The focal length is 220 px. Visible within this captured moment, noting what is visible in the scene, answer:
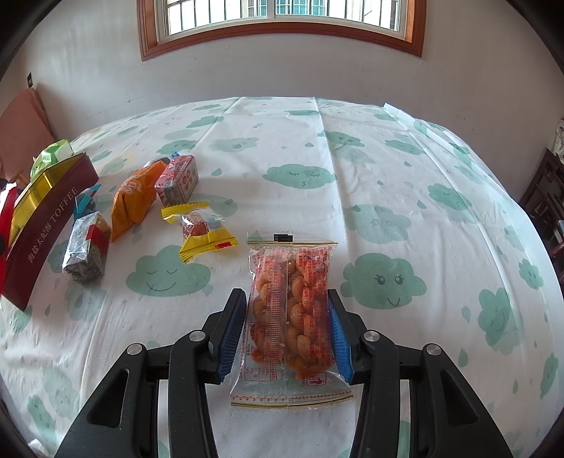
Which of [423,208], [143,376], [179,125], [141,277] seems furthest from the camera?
[179,125]

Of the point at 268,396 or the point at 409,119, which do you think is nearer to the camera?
the point at 268,396

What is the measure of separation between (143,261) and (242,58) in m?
1.15

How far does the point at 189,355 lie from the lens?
63 millimetres

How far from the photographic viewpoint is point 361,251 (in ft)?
0.50

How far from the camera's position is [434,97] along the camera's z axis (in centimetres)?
78.4

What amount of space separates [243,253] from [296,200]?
0.07 m

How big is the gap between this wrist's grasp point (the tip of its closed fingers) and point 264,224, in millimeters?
64

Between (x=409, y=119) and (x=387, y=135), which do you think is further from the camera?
(x=409, y=119)

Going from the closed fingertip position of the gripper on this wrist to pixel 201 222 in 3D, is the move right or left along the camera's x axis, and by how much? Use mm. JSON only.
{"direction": "left", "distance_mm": 57}

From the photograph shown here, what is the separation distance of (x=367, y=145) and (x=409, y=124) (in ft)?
0.67

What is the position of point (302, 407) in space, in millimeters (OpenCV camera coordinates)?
(10, 89, 88)

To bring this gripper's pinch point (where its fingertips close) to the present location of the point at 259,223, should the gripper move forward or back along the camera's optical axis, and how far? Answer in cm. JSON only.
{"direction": "forward", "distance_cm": 4.2}

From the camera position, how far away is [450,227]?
0.17m

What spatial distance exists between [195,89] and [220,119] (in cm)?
95.4

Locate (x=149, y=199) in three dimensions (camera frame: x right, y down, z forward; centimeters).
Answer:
(-12.6, -3.7, 17.5)

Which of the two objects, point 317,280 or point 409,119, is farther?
point 409,119

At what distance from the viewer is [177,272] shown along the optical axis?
14.2cm

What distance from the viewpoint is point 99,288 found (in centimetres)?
12.7

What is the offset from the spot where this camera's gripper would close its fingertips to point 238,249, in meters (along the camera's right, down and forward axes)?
(-0.033, -0.028, 0.025)

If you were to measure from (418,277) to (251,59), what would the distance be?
46.58 inches

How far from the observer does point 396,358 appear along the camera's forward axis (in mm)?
61

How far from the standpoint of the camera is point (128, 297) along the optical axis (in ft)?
0.41

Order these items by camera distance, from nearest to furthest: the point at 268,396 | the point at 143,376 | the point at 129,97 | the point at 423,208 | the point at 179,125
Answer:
the point at 143,376 < the point at 268,396 < the point at 423,208 < the point at 179,125 < the point at 129,97

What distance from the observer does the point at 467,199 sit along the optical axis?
0.665 ft

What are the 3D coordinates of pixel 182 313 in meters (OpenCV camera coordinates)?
(-0.064, 0.047, 0.122)
